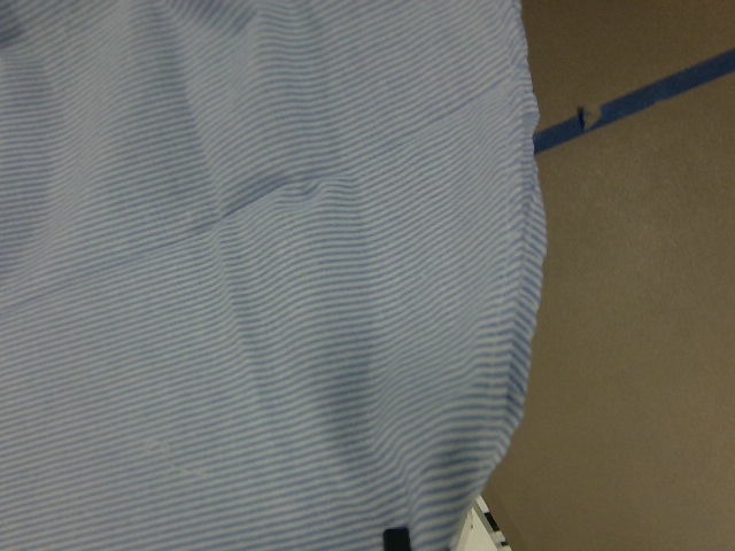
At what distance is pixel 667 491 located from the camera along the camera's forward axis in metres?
0.369

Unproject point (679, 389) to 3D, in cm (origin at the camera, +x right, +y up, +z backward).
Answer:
(19.3, -7.2, -32.9)

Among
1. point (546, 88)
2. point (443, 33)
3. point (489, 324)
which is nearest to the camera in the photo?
point (489, 324)

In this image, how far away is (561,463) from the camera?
366mm

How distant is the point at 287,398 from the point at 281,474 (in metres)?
0.027

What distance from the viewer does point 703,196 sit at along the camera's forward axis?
270 millimetres

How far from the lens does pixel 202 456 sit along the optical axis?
209 millimetres

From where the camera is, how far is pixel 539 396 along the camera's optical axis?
0.338 metres

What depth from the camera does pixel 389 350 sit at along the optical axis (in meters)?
0.198

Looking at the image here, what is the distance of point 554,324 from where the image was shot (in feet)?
1.023

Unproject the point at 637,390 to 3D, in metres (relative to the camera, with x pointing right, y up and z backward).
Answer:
(0.168, -0.073, -0.332)

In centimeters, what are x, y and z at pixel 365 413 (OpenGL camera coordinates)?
(-0.1, -5.1, -19.3)

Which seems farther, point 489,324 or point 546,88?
point 546,88

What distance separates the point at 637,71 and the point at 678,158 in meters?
0.049

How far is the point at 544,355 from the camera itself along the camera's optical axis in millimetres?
323

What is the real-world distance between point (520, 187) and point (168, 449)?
0.169m

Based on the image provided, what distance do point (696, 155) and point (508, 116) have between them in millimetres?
128

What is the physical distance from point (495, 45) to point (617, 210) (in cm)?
12.4

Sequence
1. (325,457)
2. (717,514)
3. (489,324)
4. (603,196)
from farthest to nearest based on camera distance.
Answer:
(717,514)
(603,196)
(325,457)
(489,324)

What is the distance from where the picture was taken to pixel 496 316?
170mm

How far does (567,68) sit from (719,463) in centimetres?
28.5

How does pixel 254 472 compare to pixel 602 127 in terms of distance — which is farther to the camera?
pixel 602 127

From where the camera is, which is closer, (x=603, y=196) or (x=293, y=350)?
(x=293, y=350)
